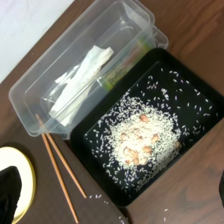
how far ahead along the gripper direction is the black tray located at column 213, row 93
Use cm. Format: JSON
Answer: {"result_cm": 27.8}
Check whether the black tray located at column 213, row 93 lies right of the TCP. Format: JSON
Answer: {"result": true}
